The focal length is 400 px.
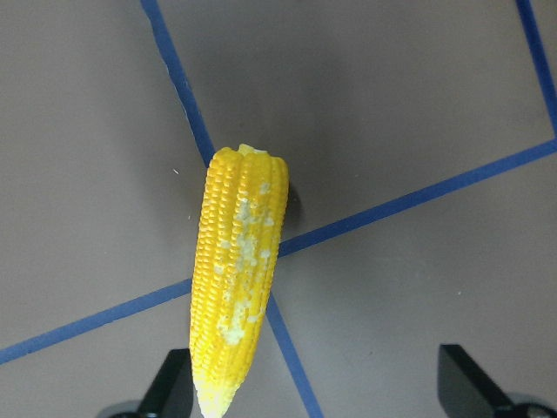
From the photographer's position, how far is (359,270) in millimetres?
293

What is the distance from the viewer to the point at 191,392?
5.74 inches

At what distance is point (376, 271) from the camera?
294mm

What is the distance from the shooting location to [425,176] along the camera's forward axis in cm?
28.7

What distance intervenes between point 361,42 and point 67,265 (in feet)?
0.83

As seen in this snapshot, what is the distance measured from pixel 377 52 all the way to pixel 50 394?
1.091 ft

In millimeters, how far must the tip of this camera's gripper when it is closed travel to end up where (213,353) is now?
104

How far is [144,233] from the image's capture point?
10.97 inches

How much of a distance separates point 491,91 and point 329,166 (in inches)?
4.94

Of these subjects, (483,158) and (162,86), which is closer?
(162,86)

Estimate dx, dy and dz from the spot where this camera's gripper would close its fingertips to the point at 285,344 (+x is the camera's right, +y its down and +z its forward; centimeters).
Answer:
(-0.9, 4.1, 13.7)

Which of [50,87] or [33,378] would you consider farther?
[33,378]

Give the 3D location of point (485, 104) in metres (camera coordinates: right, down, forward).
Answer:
(0.144, -0.074, 0.284)

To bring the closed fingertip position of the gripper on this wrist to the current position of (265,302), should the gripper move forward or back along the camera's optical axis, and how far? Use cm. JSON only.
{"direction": "forward", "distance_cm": 9.6}

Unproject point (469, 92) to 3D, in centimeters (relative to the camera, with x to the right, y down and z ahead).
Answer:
(13.2, -8.2, 28.2)

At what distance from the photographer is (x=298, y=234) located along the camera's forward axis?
286mm

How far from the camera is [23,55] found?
0.26 m

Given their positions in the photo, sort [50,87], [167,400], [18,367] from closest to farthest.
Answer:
[167,400], [50,87], [18,367]

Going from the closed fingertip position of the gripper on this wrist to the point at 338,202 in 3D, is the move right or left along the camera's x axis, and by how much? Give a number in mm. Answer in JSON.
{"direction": "right", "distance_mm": 29}

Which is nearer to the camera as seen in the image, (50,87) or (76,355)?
(50,87)

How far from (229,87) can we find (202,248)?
4.28 inches

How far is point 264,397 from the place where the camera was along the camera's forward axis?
0.30m

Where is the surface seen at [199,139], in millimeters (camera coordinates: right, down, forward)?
(-55, -48, 273)

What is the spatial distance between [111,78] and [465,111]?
0.791 feet

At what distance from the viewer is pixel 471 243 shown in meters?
0.30

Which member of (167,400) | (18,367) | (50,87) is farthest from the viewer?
(18,367)

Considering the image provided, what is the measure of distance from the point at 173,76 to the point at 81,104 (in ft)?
0.21
